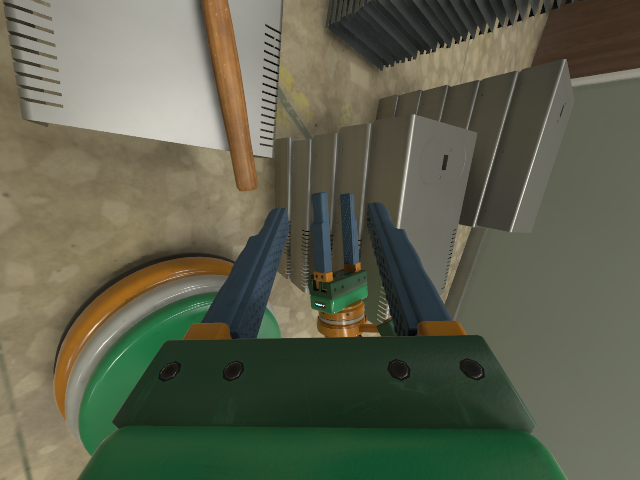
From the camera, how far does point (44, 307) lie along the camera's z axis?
1.477ft

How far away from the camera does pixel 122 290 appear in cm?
43.7

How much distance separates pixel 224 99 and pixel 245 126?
0.036 meters

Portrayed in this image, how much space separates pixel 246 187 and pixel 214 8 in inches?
7.58

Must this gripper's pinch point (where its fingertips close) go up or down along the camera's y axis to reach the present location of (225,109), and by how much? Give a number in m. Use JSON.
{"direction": "up", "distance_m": 0.144}

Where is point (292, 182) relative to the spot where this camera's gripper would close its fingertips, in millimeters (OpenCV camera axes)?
(-74, -129, 456)

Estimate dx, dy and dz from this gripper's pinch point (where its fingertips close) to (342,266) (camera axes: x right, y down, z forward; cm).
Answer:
(4.3, 7.2, 36.3)

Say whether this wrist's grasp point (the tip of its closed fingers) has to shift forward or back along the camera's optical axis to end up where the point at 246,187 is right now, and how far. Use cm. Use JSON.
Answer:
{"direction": "forward", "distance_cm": 17.4}

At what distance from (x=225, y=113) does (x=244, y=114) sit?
0.023 metres

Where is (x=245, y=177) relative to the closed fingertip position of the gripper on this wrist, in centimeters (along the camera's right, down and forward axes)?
(-10.6, -6.9, 16.9)

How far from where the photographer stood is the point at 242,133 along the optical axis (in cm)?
31.8

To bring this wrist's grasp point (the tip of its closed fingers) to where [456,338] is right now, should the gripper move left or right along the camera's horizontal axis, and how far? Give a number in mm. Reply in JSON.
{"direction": "right", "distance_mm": 28}

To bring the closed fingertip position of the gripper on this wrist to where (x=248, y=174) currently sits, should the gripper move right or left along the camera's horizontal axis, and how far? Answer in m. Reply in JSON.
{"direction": "left", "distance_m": 0.102}

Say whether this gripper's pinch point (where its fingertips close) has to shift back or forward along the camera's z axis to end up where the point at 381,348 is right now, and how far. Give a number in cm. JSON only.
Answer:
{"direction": "back", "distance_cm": 10.9}

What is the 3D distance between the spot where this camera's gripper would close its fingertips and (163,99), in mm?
255

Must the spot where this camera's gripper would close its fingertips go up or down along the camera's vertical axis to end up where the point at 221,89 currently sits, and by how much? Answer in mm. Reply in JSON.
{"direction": "up", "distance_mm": 163}

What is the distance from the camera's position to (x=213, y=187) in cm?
58.6

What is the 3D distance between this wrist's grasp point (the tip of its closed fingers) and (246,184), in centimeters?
21.1

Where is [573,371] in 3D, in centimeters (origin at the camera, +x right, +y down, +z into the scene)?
(137.7, 71.4, 134.8)

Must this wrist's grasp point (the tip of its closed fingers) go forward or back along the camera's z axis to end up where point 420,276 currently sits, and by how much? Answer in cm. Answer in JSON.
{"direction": "back", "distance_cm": 7.3}
